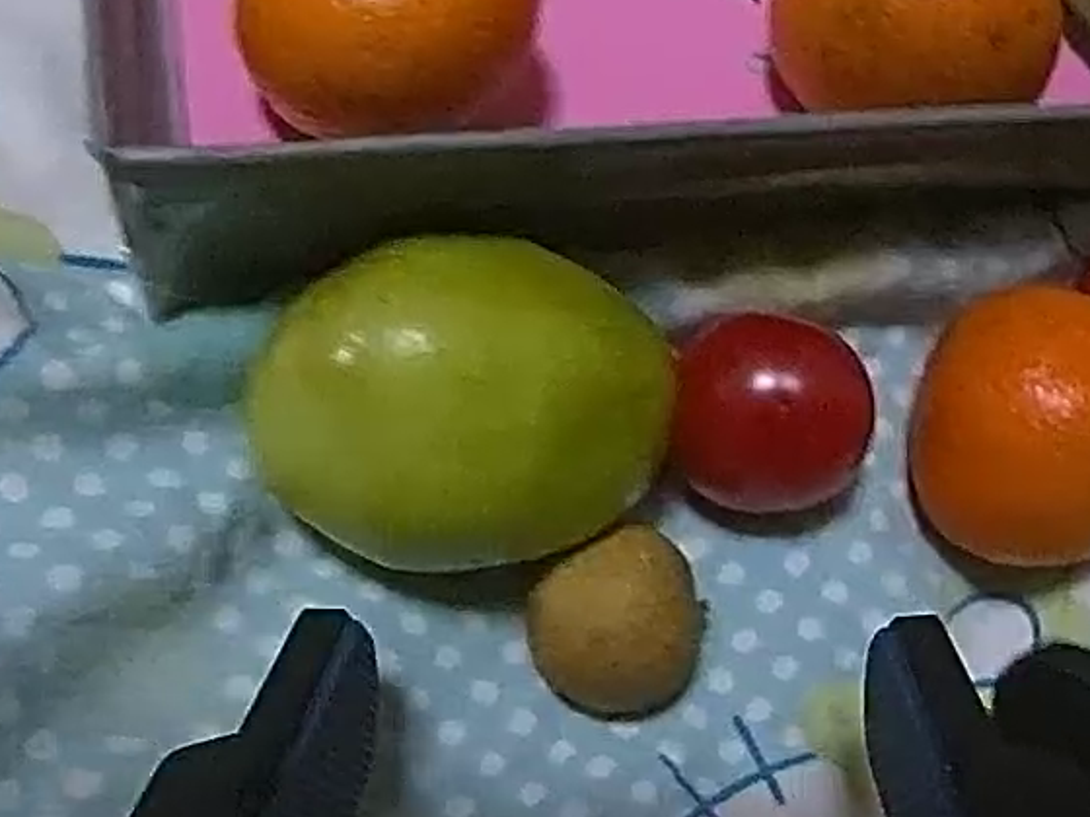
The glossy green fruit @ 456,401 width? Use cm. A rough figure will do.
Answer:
5 cm
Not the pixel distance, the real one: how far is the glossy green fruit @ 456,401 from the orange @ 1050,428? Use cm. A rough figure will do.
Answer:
8 cm
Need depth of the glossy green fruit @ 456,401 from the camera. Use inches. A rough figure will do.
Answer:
5 in
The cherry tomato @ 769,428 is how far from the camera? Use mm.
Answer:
148 mm
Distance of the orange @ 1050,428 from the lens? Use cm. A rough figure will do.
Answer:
15 cm
